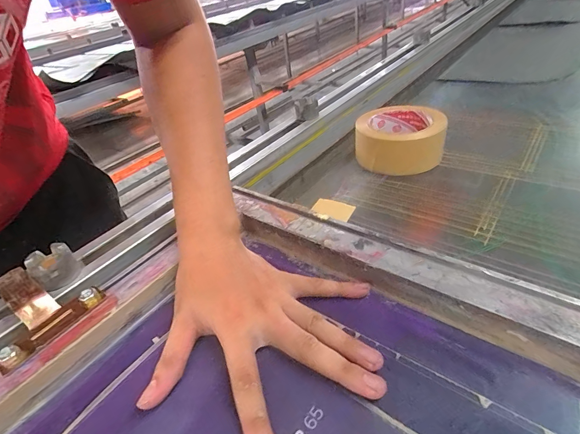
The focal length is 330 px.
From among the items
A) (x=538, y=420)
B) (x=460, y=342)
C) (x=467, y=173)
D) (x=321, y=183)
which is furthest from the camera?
(x=321, y=183)

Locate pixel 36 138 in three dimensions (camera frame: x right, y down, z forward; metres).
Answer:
(-0.256, -0.080, 0.330)

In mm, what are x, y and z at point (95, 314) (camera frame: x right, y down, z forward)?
(-160, 80, 268)

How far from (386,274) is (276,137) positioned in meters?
0.367

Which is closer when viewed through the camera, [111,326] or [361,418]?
[361,418]

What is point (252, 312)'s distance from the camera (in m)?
0.253

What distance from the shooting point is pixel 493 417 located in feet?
0.655

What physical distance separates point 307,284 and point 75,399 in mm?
194

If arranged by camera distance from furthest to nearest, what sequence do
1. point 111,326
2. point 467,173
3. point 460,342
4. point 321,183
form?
point 321,183, point 467,173, point 111,326, point 460,342

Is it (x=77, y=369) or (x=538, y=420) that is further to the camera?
(x=77, y=369)

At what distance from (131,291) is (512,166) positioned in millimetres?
447

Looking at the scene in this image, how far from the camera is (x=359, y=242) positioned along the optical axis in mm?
301

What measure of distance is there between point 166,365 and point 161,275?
0.090m

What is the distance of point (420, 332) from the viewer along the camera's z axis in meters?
0.249

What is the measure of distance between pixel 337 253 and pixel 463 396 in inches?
5.29

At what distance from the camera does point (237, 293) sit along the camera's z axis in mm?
259

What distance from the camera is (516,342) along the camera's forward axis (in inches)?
8.87

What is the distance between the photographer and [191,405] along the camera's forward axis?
229 mm

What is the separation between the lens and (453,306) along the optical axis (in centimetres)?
24.4

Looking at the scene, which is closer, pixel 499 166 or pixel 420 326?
pixel 420 326

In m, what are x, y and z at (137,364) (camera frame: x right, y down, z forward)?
(-0.119, 0.115, 0.254)

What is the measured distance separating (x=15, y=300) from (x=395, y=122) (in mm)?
475

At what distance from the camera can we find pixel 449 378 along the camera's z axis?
22.1 centimetres
